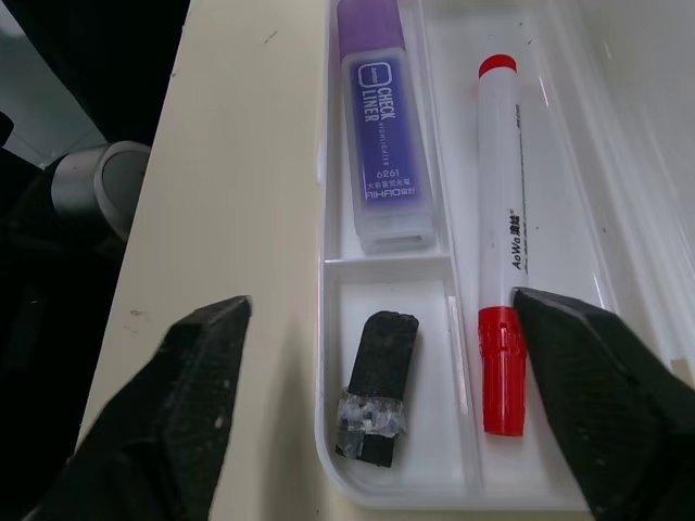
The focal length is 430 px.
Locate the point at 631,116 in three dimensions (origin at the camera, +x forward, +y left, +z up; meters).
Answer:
(0.144, -0.097, 0.049)

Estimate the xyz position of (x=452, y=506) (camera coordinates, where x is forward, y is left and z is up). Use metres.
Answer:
(0.104, -0.026, -0.060)

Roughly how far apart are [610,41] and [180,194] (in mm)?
170

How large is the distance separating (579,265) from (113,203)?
0.955 ft

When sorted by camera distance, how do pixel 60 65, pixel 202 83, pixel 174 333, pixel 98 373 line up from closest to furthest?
pixel 174 333 < pixel 98 373 < pixel 202 83 < pixel 60 65

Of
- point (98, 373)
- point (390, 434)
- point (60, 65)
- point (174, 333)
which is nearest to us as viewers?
point (174, 333)

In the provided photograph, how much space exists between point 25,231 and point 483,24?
0.302 metres

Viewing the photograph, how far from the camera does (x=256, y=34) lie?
18.9 centimetres

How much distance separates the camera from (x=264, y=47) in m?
0.185

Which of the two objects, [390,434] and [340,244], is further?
[340,244]

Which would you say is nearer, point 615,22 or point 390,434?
point 390,434

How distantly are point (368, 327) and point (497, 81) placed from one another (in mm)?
99

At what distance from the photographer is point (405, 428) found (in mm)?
113

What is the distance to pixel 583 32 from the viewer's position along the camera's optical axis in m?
0.162

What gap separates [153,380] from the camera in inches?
2.55

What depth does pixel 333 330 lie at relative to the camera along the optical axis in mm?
127

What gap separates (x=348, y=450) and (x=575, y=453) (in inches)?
2.11

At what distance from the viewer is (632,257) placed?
0.124m

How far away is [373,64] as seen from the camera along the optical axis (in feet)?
0.510

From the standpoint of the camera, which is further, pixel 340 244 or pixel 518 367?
pixel 340 244

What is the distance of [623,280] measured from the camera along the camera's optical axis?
4.78 inches

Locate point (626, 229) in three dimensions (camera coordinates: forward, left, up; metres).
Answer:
(0.127, -0.084, 0.010)

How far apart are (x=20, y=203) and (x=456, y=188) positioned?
1.021 ft
